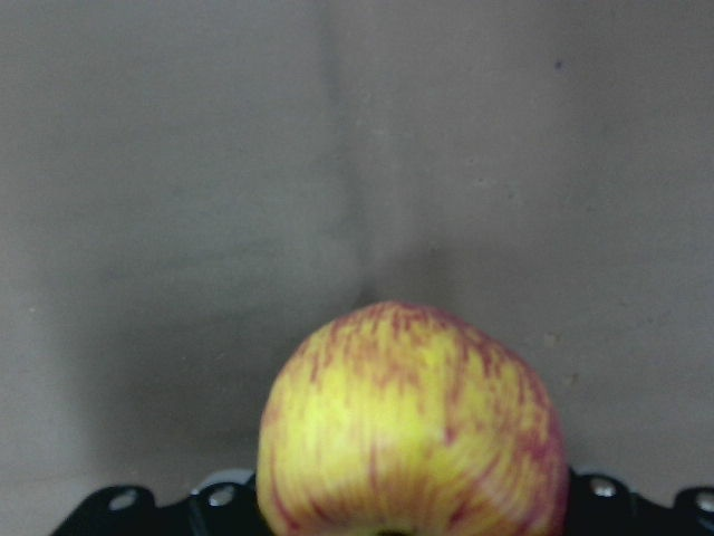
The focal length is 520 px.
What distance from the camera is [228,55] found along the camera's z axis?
145mm

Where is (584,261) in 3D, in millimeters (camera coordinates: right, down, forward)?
(63, -2, 151)

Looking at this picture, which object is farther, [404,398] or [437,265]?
[437,265]

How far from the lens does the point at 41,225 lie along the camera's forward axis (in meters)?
0.16

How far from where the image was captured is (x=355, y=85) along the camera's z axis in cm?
14.5

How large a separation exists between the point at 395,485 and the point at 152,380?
3.91 inches

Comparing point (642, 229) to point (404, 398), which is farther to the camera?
point (642, 229)

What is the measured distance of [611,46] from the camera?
0.14 m

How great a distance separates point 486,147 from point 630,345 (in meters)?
0.07

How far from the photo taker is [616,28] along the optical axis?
5.51 inches

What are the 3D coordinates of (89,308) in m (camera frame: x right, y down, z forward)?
(-0.085, 0.012, 0.160)

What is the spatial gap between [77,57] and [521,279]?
142mm

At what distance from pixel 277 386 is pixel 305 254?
49mm

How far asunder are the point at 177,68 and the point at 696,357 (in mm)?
172

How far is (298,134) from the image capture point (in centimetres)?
14.8

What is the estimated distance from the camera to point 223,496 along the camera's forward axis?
108 millimetres

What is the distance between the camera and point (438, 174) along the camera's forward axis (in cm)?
14.8

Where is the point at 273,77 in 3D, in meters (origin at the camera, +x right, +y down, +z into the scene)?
(-0.026, -0.053, 0.146)

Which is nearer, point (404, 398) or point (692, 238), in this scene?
point (404, 398)

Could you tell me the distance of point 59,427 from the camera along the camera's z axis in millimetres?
166

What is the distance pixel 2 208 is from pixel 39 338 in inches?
1.62
